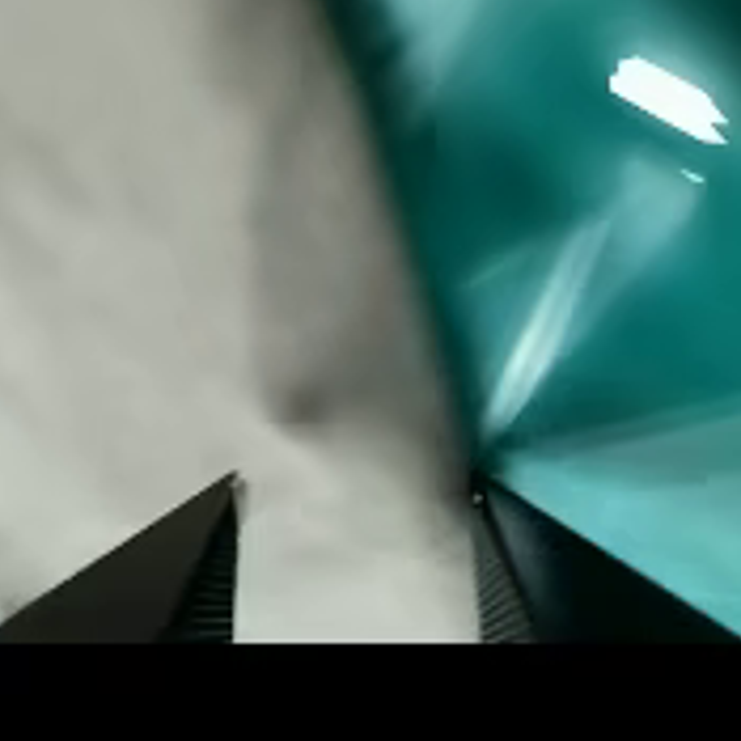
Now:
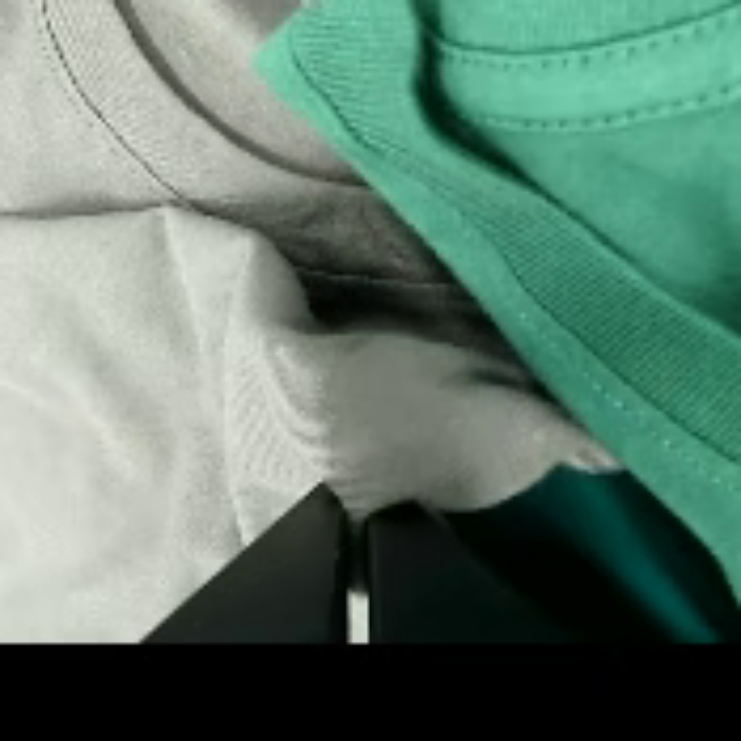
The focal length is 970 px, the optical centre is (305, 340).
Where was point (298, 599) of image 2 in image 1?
on the gripper
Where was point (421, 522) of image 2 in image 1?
on the gripper
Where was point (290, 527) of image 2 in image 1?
on the gripper
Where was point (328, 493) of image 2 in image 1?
on the gripper
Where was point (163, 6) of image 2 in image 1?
out of view
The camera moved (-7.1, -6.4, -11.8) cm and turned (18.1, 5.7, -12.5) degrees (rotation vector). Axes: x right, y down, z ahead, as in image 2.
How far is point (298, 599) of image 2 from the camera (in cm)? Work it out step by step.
Match in image 1: it moves with the camera, so can't triangulate
Depth: about 11.6 cm
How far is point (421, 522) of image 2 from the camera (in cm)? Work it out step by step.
Match in image 1: it moves with the camera, so can't triangulate
Depth: about 13.9 cm
